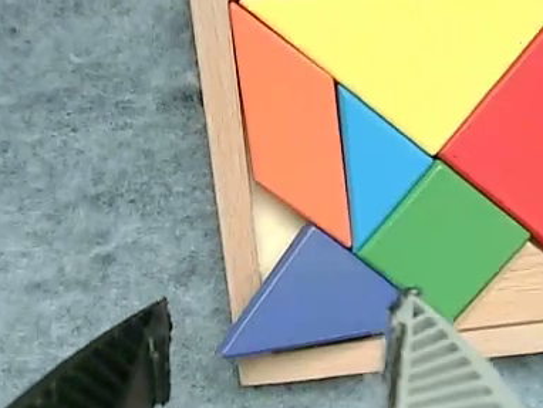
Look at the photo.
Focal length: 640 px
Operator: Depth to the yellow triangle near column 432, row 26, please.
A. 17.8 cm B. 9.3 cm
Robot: A
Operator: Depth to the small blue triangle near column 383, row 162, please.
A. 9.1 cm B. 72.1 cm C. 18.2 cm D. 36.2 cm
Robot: C
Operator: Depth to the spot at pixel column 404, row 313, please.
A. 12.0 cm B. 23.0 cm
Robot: A
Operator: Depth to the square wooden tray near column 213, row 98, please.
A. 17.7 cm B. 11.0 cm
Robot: A
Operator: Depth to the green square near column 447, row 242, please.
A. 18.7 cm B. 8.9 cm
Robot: A
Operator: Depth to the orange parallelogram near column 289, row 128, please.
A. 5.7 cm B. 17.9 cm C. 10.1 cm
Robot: B
